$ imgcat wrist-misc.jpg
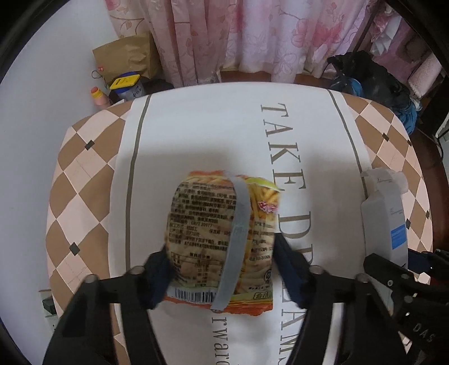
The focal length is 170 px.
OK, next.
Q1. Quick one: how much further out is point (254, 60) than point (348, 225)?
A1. 21.5 in

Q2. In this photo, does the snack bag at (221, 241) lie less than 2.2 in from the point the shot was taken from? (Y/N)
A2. N

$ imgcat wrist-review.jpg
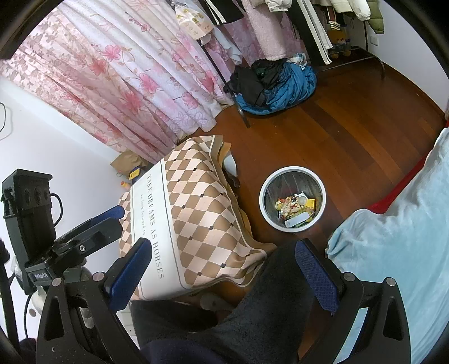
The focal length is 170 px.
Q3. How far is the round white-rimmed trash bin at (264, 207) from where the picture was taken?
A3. 24.4 in

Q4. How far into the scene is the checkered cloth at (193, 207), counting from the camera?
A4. 22.3 in

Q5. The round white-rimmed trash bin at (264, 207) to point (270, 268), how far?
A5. 11.1 in

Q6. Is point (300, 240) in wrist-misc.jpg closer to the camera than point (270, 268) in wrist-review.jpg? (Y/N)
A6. Y

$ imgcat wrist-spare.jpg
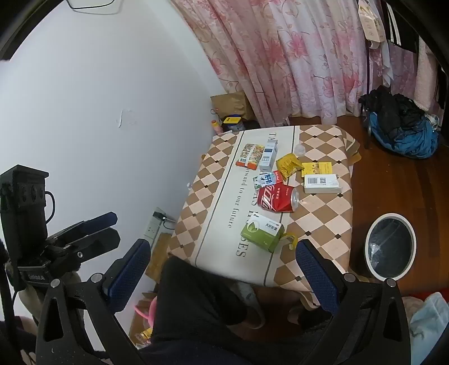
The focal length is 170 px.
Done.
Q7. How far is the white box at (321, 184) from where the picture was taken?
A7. 16.1 in

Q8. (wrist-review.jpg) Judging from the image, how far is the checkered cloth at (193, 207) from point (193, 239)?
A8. 4.2 in

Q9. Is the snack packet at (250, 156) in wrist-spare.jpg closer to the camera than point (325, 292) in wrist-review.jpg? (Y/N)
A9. N

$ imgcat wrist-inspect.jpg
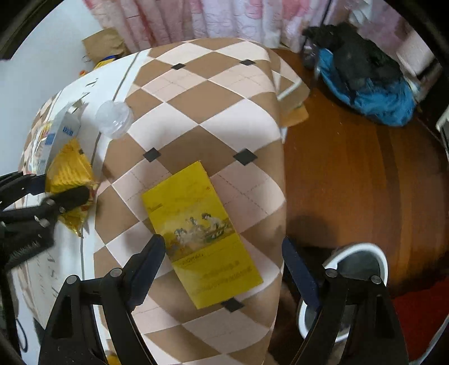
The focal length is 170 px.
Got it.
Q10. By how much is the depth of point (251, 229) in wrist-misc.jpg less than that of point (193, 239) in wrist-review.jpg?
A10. 16.9 in

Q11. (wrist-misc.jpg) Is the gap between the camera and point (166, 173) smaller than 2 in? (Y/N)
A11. N

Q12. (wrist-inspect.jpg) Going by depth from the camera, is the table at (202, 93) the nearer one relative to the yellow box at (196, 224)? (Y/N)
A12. N

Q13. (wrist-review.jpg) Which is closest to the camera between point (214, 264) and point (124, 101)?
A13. Point (214, 264)

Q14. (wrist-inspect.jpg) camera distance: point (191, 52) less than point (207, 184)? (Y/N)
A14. N

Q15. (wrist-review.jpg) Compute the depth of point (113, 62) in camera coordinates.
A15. 26.6 in

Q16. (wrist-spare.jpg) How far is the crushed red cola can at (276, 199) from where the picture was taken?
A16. 17.6 in

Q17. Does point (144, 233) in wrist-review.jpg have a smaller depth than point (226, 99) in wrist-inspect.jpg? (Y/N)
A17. N

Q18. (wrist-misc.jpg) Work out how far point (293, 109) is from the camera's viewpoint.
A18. 5.9 in

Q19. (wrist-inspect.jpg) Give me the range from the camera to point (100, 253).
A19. 4.7 in

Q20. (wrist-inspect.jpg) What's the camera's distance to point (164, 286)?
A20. 4.4 in

